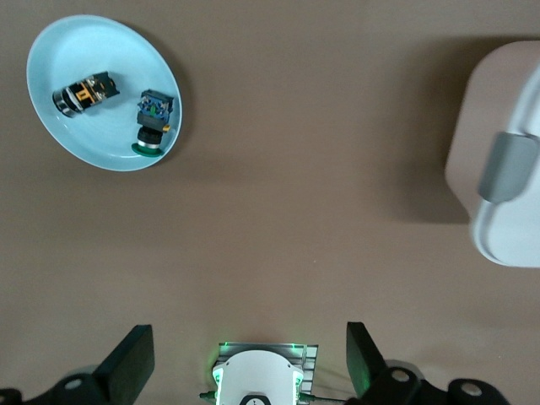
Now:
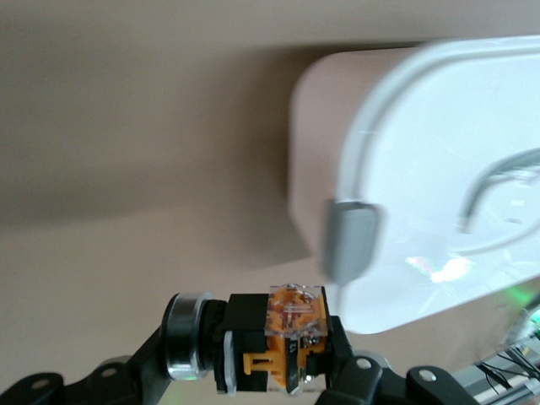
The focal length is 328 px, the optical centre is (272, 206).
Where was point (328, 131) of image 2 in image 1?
[509, 84]
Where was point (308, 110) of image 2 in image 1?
[487, 79]
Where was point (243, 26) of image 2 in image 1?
[444, 19]
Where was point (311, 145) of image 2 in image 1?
[486, 103]
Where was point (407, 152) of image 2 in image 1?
out of view
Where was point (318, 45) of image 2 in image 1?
[501, 36]
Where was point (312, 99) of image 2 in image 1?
[493, 70]
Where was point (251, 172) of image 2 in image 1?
[420, 134]
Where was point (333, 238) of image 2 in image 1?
[499, 159]
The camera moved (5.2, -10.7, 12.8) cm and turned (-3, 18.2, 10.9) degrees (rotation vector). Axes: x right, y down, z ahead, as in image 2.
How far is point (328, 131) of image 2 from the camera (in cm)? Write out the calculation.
Same point in image 1: (509, 84)
Lens distortion: small
With the camera's turn undone = (509, 84) rotated by (3, -18.2, -10.9) degrees = (356, 54)
Shift in y = 54 - 131 = -77 px
Pixels from centre = 54 - 206 = -152 px
Depth = (focal length * move down - pixels from centre * move ahead) / shift = (328 * (-10.7) - (-152) * 12.8) / (-77) = (-3509.6 - (-1945.6)) / (-77) = -1564 / (-77) = 20.3 cm
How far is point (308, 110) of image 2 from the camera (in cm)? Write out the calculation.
Same point in image 1: (487, 79)
Lens distortion: small
With the camera's turn undone = (487, 79) rotated by (3, -18.2, -10.9) degrees = (339, 51)
Shift in y = 51 - 110 = -59 px
Pixels from centre = 51 - 206 = -155 px
Depth = (focal length * move down - pixels from centre * move ahead) / shift = (328 * (-10.7) - (-155) * 12.8) / (-59) = (-3509.6 - (-1984)) / (-59) = -1525.6 / (-59) = 25.9 cm
